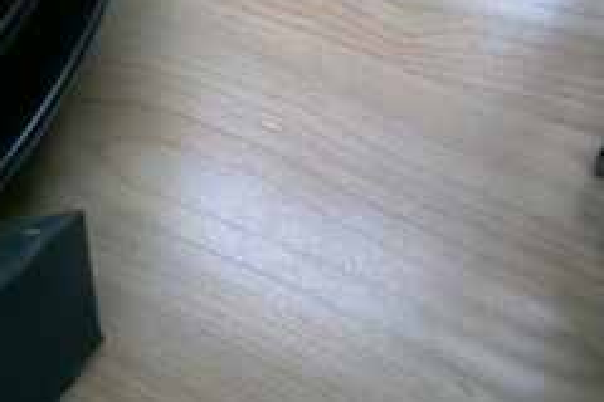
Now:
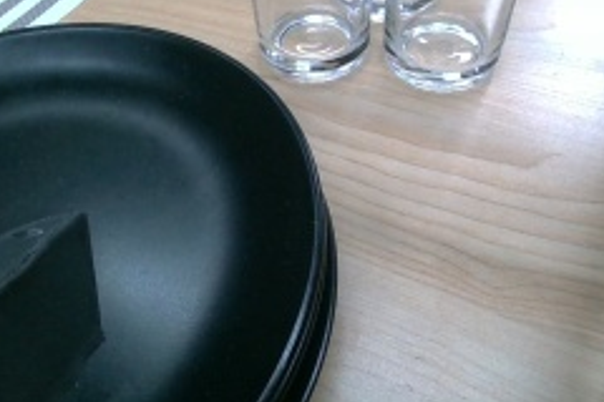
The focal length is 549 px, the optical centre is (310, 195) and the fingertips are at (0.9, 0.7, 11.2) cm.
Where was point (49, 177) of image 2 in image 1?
out of view
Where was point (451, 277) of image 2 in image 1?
[338, 19]
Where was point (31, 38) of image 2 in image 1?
out of view
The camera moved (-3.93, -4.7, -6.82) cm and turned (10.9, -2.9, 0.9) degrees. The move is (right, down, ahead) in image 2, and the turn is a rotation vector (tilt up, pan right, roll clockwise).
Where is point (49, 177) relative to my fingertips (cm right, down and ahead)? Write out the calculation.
Same point in image 1: out of view, so can't triangulate
Depth ≈ 22.5 cm
Right of the camera = (x - centre x) * depth / focal length = (49 - 310) * 22.5 / 549 = -10.7 cm
Down from the camera = (y - centre y) * depth / focal length = (177 - 195) * 22.5 / 549 = -0.7 cm
From the fingertips = (right, down, depth) - fingertips = (-10.7, -0.7, 22.5) - (0.9, 0.7, 11.2) = (-11.6, -1.4, 11.3) cm
Would the fingertips close on that exact spot? no
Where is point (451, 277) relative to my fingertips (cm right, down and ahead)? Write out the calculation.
Same point in image 1: (338, 19)
Lens distortion: small
Without the rotation = (338, 19) rotated by (-10.9, 2.9, -0.9) degrees = (362, 128)
Disparity in y = 128 - 277 = -149 px
Pixels from centre = 128 - 195 = -67 px
Depth = (focal length * move down - pixels from centre * move ahead) / disparity = (549 * (-4.7) - (-67) * (-6.82)) / (-149) = (-2580.3 - 456.94) / (-149) = -3037.24 / (-149) = 20.4 cm
Right of the camera = (x - centre x) * depth / focal length = (451 - 310) * 20.4 / 549 = 5.2 cm
Down from the camera = (y - centre y) * depth / focal length = (277 - 195) * 20.4 / 549 = 3.0 cm
From the fingertips = (right, down, depth) - fingertips = (5.2, 3.0, 20.4) - (0.9, 0.7, 11.2) = (4.3, 2.3, 9.2) cm
Would the fingertips close on that exact spot? no
